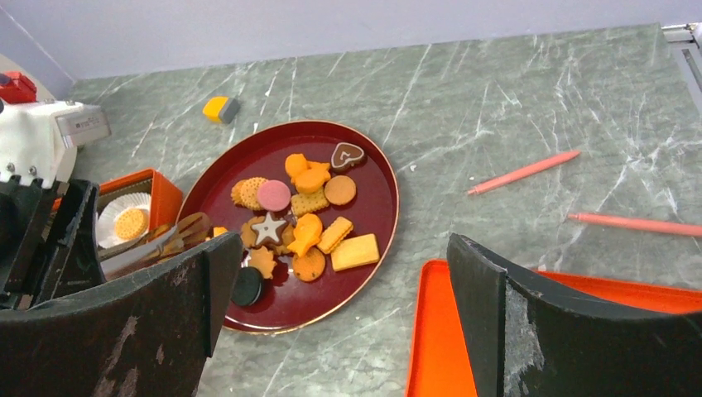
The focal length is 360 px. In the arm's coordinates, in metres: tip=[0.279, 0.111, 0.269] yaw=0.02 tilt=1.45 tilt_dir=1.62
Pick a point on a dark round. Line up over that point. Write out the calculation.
Dark round: pixel (247, 286)
Going straight down, the gripper lands at: (412, 350)
Gap right in the picture ≈ -0.184 m
Gap up in the picture ≈ 0.073 m
Picture right, in the arm's axes = (cos(yaw), sin(yaw)) = (cos(0.02), sin(0.02)) = (1.000, 0.020)
Picture up, in the arm's axes = (-sin(yaw), cos(yaw)) = (-0.020, 1.000)
Move = gap right * picture right + gap up * picture up = -0.184 * (1.000, 0.020) + 0.073 * (-0.020, 1.000) = (-0.185, 0.069) m
New position = tip + move = (0.279, 0.111) + (-0.185, 0.069) = (0.094, 0.180) m
Length of the move = sqrt((-0.185)^2 + 0.069^2) = 0.197 m
Lined up before moving (within 0.02 m)? 0.197 >= 0.02, so no
